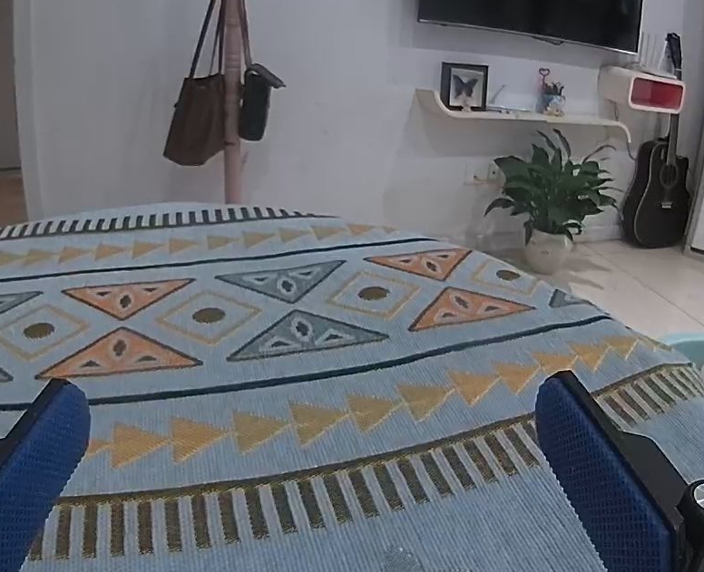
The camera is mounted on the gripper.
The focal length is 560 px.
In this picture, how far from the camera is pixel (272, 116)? 1.759 metres
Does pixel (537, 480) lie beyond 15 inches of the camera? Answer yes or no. no
